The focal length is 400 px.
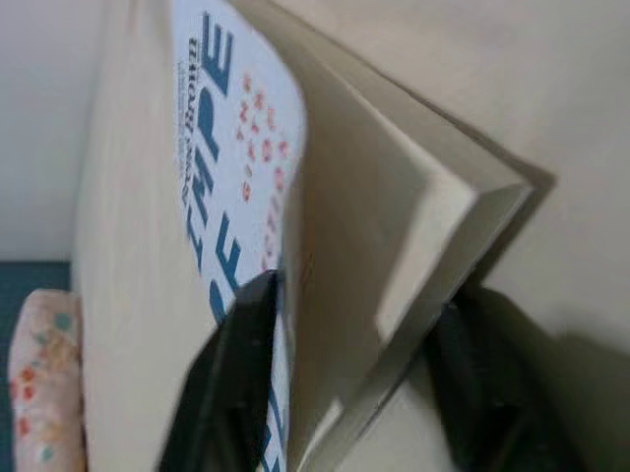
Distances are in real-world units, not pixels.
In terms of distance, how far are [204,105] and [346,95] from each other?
3.69 inches

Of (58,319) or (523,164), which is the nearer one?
(523,164)

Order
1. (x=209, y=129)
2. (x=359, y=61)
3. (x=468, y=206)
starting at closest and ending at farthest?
(x=468, y=206)
(x=359, y=61)
(x=209, y=129)

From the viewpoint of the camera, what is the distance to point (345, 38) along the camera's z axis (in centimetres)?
12.8

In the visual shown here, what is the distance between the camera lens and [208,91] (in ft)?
0.538

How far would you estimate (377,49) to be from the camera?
0.115 meters

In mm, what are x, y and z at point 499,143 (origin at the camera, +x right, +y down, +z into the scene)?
(40, -19, 85)

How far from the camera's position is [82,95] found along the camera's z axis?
0.884 meters

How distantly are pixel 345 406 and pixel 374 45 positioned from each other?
0.326 feet

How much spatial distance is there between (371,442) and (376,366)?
3.7cm

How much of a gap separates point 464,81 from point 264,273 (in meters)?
0.064

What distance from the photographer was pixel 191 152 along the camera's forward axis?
0.606ft

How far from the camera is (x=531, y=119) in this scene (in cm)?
7.9

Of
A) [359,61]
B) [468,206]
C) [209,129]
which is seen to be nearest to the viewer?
[468,206]

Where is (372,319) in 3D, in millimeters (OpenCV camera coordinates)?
(13, 19, 86)

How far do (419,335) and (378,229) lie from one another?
0.025 metres

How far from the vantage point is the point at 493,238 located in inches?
2.98

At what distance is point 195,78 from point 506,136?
14.2 cm

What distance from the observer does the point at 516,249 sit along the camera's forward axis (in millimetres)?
82

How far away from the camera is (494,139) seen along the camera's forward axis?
85mm

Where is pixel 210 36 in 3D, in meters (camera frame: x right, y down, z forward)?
(-0.041, -0.077, 0.155)

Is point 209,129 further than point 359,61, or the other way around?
point 209,129
